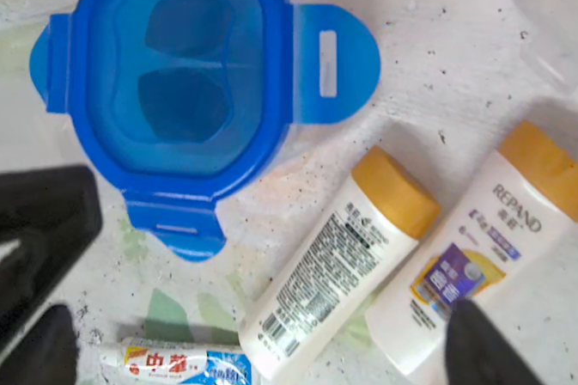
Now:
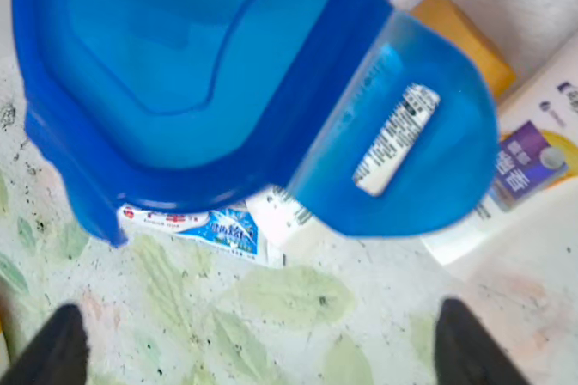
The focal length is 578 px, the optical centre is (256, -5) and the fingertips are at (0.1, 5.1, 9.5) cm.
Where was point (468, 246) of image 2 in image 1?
[423, 354]
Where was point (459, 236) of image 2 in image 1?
[415, 348]
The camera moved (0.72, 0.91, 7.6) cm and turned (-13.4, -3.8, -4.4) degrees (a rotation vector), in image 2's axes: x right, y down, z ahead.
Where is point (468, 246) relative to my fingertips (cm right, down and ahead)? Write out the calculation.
Match in image 1: (423, 354)
Lens distortion: small, but non-square pixels can throw off triangulation
Depth ≈ 21.3 cm
Right of the camera ≈ 7.8 cm
Down from the camera ≈ 8.6 cm
From the fingertips = (right, down, depth) - fingertips = (7.8, 8.6, 21.3) - (0.1, 5.1, 9.5) = (7.7, 3.5, 11.8) cm
Would closing now pinch that exact spot? no
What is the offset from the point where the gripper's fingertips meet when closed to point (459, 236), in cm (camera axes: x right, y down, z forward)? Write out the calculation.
Match in image 1: (415, 348)
Lens distortion: small, but non-square pixels can throw off triangulation
Depth ≈ 21.3 cm
Right of the camera ≈ 7.5 cm
Down from the camera ≈ 8.3 cm
From the fingertips = (right, down, depth) - fingertips = (7.5, 8.3, 21.3) - (0.1, 5.1, 9.5) = (7.4, 3.2, 11.8) cm
Would closing now pinch that exact spot? no
